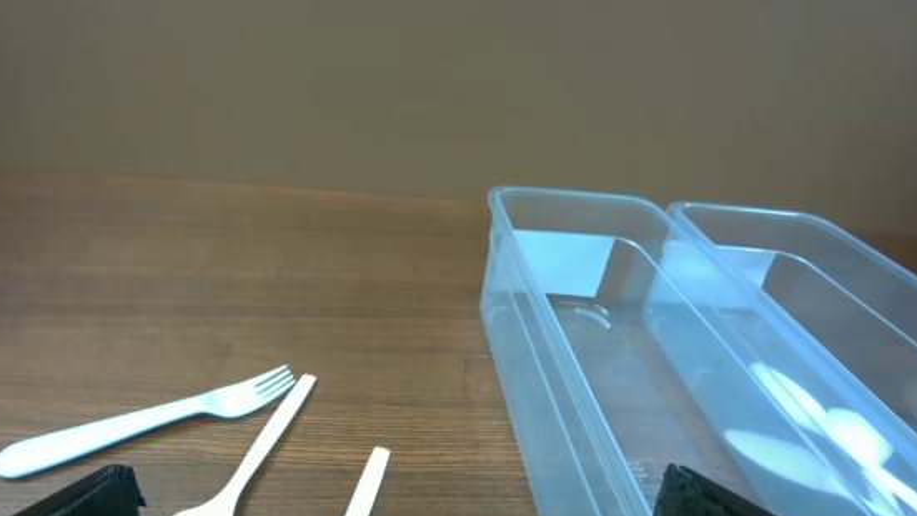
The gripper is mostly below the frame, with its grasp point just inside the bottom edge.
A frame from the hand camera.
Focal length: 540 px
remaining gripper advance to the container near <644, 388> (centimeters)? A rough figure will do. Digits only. 24
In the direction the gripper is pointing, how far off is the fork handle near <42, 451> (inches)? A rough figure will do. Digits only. 6
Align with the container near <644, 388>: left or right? right
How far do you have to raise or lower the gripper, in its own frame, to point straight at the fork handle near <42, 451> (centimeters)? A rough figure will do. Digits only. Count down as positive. 12
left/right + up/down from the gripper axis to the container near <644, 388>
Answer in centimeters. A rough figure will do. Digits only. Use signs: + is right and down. 17, 15
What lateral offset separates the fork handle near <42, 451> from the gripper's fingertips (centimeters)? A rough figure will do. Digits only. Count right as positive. -19
